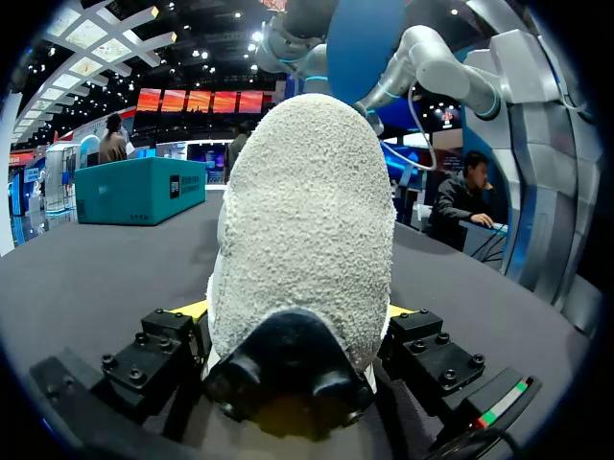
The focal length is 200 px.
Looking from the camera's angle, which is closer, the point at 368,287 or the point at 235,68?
the point at 368,287

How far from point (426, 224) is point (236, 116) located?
497.9cm

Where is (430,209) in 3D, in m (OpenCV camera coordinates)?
(1.199, -0.187, 1.601)

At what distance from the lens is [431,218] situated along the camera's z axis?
1.32 m

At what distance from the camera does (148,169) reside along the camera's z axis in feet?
0.99

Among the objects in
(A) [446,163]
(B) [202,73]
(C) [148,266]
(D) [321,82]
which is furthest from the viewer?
(B) [202,73]

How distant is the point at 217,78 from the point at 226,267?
6.01m

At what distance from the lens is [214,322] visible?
2.45 inches

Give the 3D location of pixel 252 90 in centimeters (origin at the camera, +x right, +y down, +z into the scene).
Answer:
(-125.8, -365.8, 433.0)

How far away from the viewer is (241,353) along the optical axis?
0.05 m

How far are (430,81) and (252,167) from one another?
51.2cm

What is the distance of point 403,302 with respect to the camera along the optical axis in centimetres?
16.7

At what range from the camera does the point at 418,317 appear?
0.233ft

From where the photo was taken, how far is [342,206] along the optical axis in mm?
65

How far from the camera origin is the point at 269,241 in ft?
0.20

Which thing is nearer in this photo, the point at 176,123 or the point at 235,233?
the point at 235,233

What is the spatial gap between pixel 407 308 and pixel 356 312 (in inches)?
5.29

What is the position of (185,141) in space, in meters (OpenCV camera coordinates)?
(-2.989, -2.296, 4.314)

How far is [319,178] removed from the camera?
6.5cm

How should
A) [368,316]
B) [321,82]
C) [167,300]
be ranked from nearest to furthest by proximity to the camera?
[368,316], [167,300], [321,82]

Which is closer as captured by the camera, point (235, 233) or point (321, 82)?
point (235, 233)

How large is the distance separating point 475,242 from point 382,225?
1216mm

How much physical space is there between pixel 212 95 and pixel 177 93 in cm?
107.0
